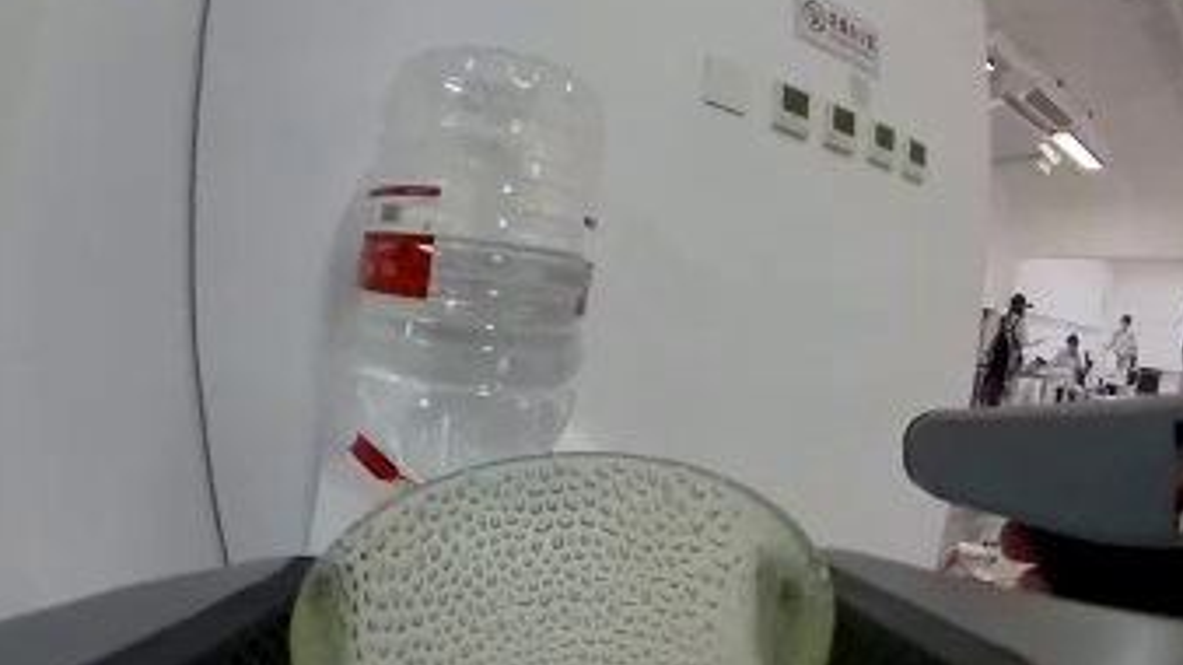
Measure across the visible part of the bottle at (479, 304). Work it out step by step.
Physical size ≈ 22.5 cm
Endpoints: (357, 286), (582, 320)
Size in the image = √((582 - 357)² + (320 - 286)²) = 228 px
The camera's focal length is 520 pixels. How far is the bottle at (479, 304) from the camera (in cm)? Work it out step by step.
Distance from the camera = focal length × physical size / size in the image = 520 × 22.5 / 228 = 51.3 cm
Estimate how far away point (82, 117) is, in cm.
50.9
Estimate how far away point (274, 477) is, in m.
0.62
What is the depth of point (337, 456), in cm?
64.9
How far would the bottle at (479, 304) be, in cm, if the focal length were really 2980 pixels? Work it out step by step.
Distance from the camera = focal length × physical size / size in the image = 2980 × 22.5 / 228 = 294.1 cm
